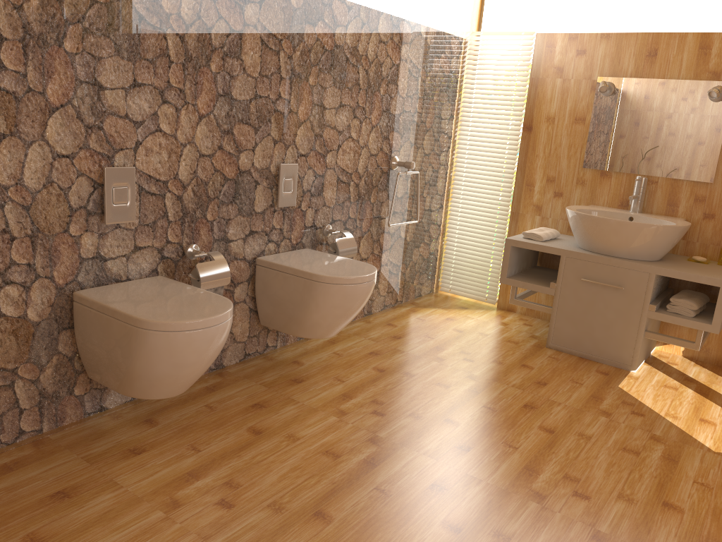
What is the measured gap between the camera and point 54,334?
214cm

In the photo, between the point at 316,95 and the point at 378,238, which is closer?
the point at 316,95

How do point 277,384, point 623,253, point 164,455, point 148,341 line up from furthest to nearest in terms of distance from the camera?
point 623,253
point 277,384
point 164,455
point 148,341

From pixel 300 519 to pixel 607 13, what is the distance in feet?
10.9

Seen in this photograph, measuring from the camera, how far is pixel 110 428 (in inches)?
89.9

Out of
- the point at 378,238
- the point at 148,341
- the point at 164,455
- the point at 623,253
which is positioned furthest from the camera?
the point at 378,238

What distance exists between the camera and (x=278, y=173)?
2865mm

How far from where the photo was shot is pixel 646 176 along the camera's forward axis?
3.55 m

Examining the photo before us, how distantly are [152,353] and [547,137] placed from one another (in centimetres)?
281

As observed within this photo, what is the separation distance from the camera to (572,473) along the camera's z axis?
7.37ft

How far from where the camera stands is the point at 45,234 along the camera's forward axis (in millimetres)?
2037

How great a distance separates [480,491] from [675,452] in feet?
3.03

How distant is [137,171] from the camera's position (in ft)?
7.44

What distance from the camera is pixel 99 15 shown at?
2.03 metres

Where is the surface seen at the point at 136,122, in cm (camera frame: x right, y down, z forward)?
(-80, -53, 222)

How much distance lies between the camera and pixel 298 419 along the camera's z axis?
2.47 metres

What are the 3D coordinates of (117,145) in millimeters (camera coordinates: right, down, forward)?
(-849, -436, 2179)

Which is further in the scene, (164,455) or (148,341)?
(164,455)

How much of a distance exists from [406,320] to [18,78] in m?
2.48

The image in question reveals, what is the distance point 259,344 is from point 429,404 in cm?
87

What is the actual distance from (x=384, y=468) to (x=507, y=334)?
1.73 meters

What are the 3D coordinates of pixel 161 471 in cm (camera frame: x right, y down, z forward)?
(-65, 66, 205)

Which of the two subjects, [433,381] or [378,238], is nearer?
[433,381]
